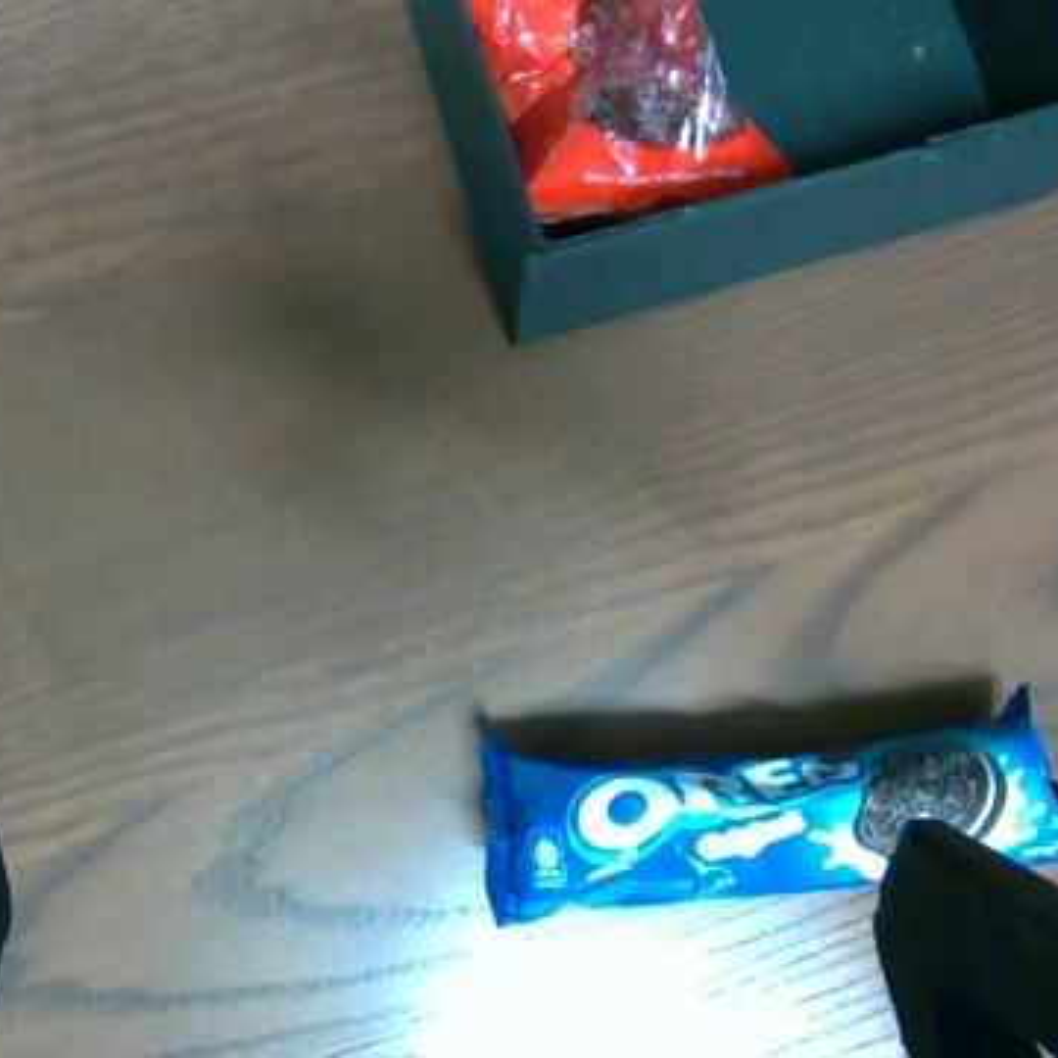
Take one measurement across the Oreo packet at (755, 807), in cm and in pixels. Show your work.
Physical span ≈ 16.5 cm
Opposite edges: (493, 832), (1052, 779)
Apparent span = √((1052 - 493)² + (832 - 779)²) = 562 px
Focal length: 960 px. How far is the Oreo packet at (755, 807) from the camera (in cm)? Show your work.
Depth = focal length · physical span / apparent span = 960 · 16.5 / 562 = 28.2 cm
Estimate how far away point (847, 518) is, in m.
0.33
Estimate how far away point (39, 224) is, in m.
0.35
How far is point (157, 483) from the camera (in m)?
0.34
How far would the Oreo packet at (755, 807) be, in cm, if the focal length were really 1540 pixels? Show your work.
Depth = focal length · physical span / apparent span = 1540 · 16.5 / 562 = 45.2 cm
